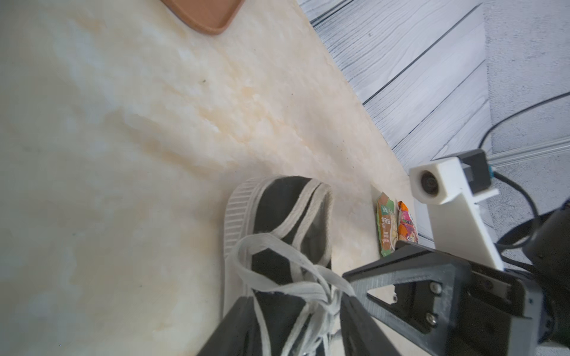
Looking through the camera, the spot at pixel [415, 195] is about 17 centimeters away.
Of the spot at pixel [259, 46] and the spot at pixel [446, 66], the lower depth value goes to the spot at pixel [259, 46].
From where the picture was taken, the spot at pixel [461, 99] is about 51 centimeters away.
